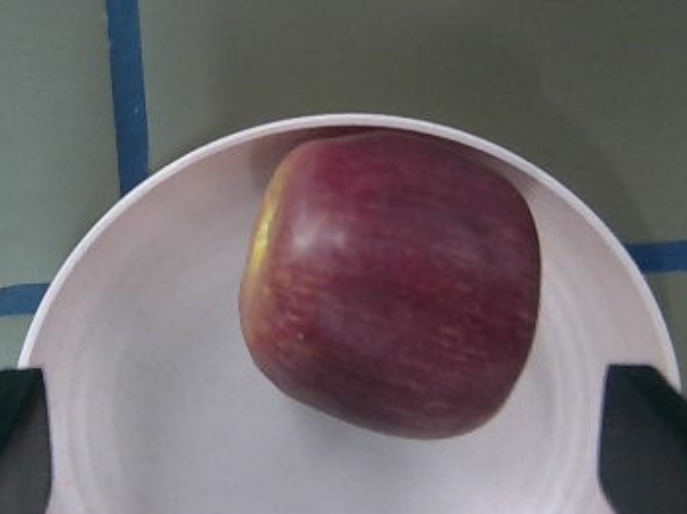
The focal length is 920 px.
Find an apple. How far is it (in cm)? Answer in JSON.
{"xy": [390, 286], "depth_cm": 20.8}
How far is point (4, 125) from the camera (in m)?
0.283
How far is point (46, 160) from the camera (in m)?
0.285
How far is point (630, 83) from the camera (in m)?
0.284
